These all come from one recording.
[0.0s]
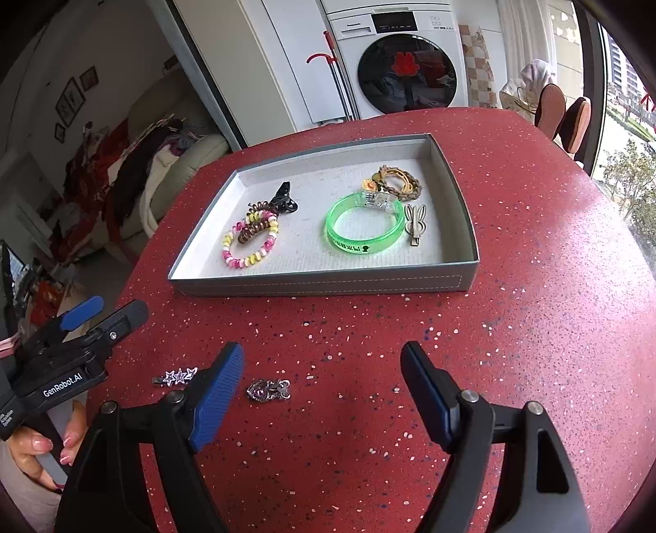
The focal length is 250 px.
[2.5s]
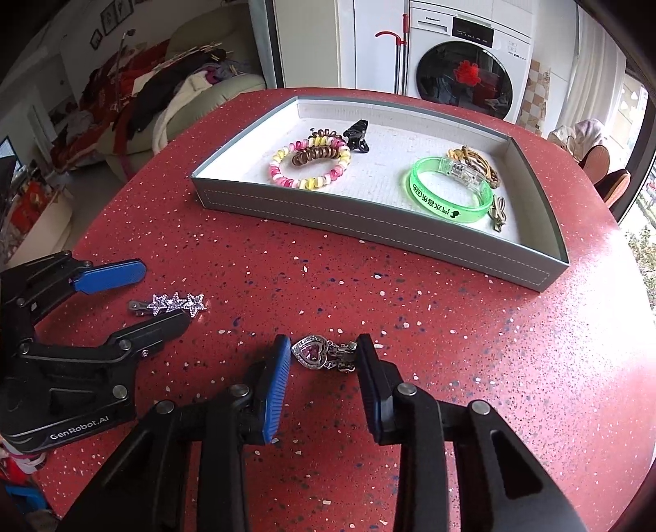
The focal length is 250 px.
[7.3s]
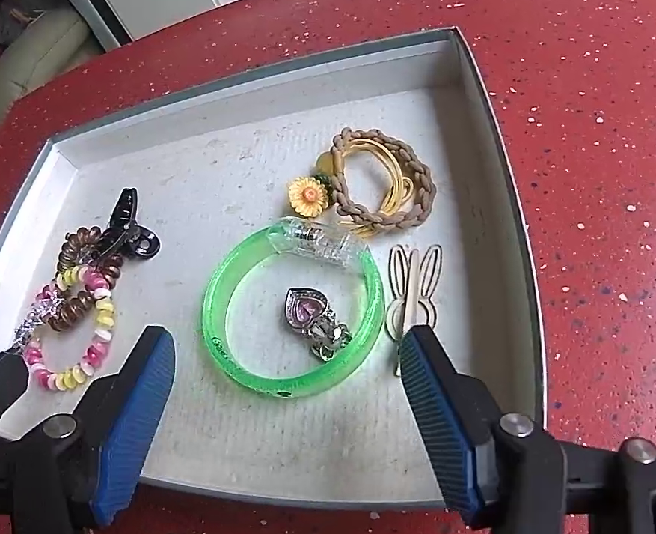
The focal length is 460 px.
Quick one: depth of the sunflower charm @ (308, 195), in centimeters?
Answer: 20.3 centimetres
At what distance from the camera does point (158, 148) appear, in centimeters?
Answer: 28.5 centimetres
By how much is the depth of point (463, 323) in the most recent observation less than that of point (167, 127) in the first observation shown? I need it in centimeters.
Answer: 78.5 centimetres
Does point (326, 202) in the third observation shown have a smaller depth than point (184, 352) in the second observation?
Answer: no
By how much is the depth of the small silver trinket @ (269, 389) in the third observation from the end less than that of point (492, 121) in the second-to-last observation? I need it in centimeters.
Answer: 15.2 centimetres
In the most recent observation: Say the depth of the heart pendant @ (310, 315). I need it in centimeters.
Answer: 18.2 centimetres
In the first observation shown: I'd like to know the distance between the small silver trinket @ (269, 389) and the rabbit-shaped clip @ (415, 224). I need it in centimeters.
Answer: 18.8 centimetres
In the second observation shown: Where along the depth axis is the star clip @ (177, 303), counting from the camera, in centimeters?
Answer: 14.5 centimetres
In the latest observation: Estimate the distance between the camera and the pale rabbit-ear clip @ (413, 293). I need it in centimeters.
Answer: 17.7 centimetres
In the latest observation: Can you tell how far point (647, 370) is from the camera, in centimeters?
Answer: 13.7 centimetres
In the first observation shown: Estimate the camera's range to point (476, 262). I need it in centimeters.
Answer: 14.3 centimetres
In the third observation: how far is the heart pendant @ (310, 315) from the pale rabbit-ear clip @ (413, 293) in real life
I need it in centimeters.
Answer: 4.1 centimetres
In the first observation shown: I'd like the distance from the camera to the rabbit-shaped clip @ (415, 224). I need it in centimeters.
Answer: 21.7 centimetres
